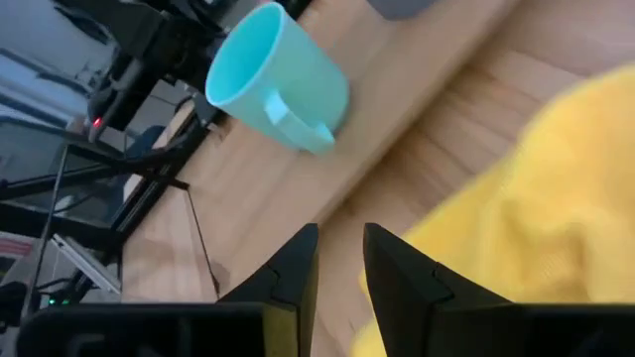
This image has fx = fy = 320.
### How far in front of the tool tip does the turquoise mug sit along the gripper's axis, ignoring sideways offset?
12.1 cm

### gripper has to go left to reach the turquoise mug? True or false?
True

